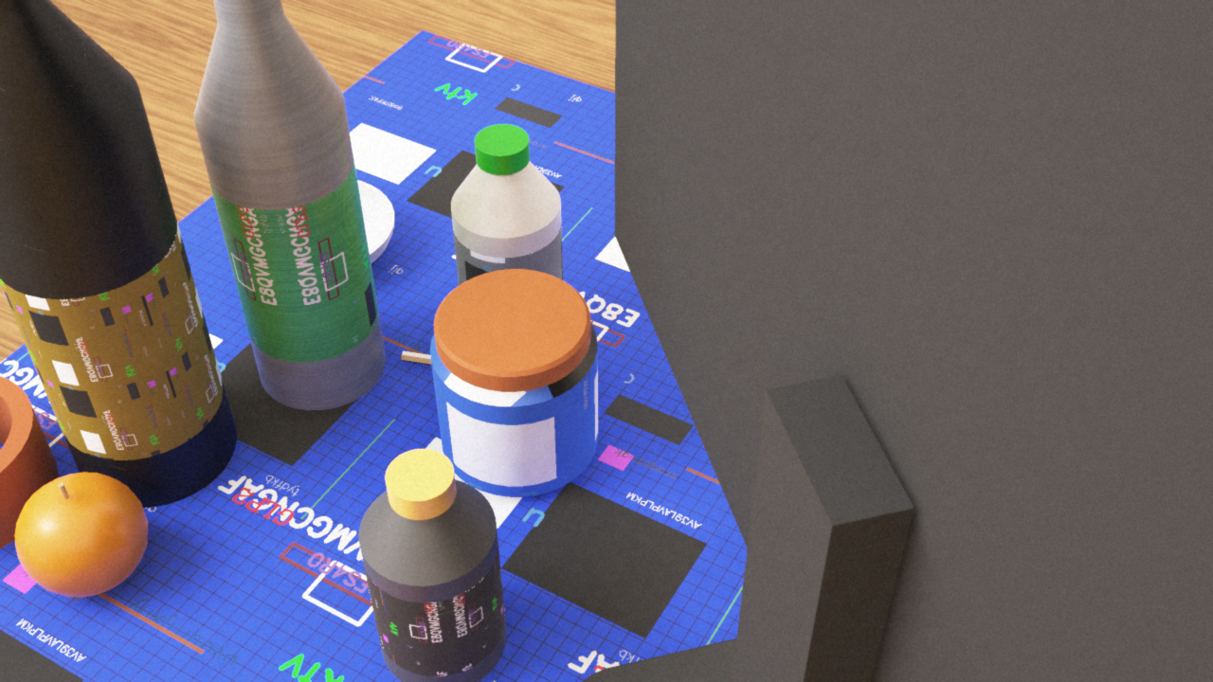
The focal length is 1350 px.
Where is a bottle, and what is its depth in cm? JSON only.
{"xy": [434, 573], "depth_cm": 59.8}
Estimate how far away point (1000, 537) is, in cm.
33.9
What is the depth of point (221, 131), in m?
0.67
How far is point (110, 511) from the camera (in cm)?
67.4
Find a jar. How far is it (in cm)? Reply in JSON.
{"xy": [515, 382], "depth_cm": 68.2}
